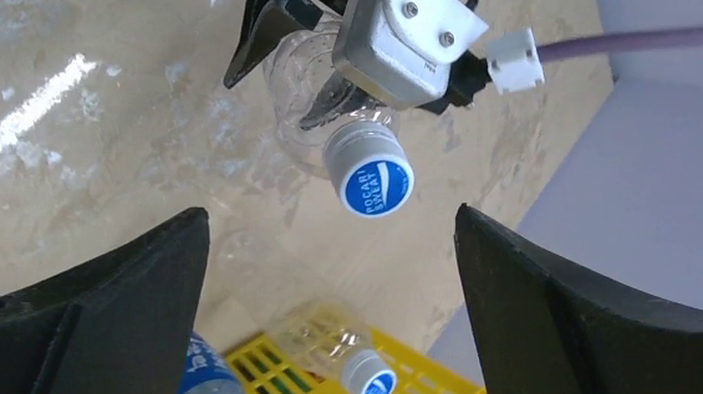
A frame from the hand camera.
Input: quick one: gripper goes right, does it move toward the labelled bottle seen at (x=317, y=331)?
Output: nope
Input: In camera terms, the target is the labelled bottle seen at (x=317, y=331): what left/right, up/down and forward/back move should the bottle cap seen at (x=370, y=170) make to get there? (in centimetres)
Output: left 2.6 centimeters, down 12.3 centimeters and forward 17.8 centimeters
